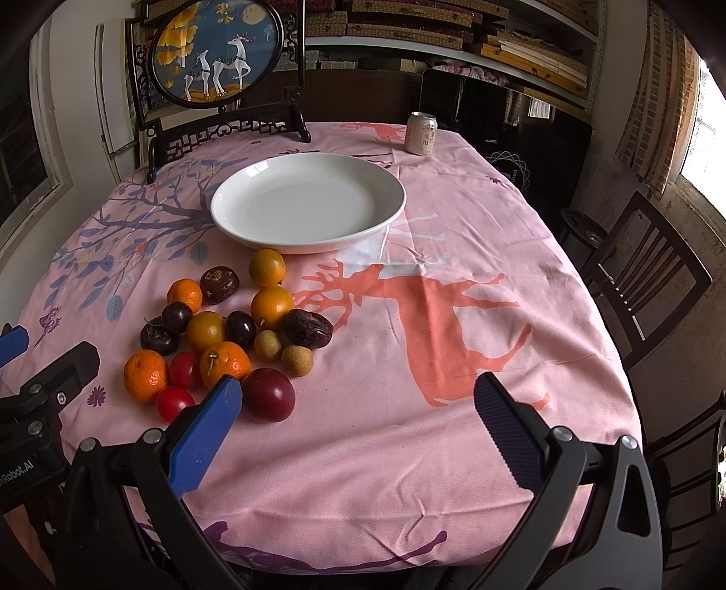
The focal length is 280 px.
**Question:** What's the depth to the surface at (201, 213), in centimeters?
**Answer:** 35.5 cm

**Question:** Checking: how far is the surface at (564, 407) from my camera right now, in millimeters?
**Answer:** 188 mm

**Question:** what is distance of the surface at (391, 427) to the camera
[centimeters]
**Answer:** 18.4 cm

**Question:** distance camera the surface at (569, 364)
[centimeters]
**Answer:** 21.6 cm

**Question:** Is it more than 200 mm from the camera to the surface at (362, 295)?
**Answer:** Yep

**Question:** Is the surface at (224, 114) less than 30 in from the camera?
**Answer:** Yep

